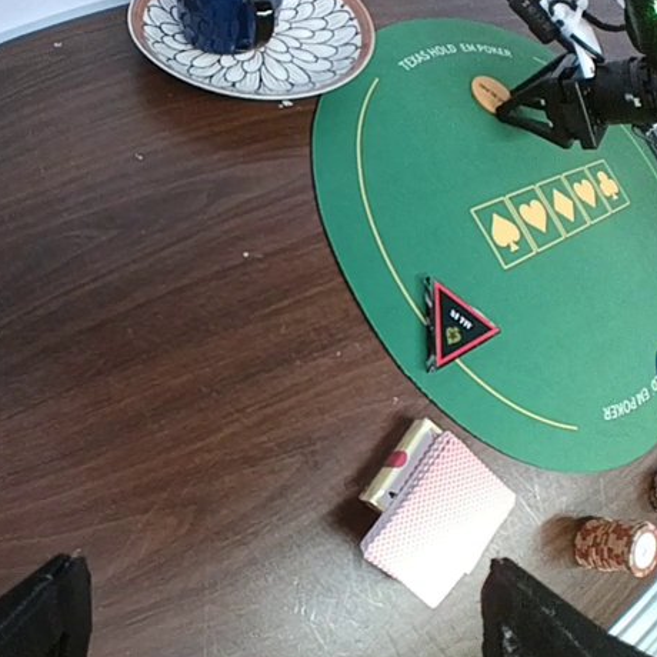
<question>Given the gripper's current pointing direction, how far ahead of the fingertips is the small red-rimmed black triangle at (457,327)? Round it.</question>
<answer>~24 centimeters.</answer>
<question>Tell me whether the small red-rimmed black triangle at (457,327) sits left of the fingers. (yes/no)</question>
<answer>No.</answer>
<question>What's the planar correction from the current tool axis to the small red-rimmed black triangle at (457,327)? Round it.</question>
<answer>Right by 12 centimeters, down by 4 centimeters.</answer>
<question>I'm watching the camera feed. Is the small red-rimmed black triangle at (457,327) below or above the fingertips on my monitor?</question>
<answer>Above.</answer>
